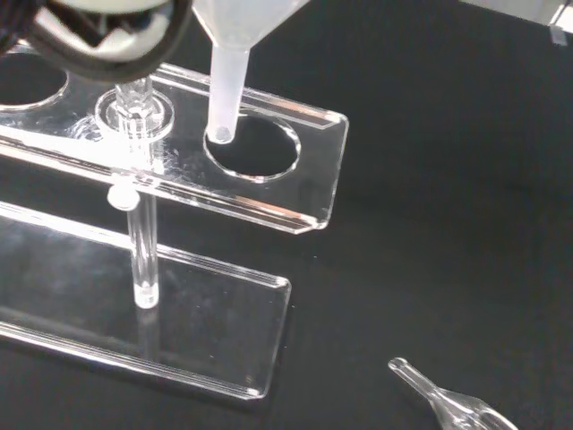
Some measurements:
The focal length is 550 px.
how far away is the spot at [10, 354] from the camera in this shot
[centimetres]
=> Approximately 36.4 cm.
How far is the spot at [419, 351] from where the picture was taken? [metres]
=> It's roughly 0.418 m from the lens.
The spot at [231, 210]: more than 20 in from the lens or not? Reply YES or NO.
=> NO
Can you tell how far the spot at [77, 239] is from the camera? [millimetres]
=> Approximately 424 mm.
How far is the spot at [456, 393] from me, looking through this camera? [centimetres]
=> Maybe 38.3 cm.
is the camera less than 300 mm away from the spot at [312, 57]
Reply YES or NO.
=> NO
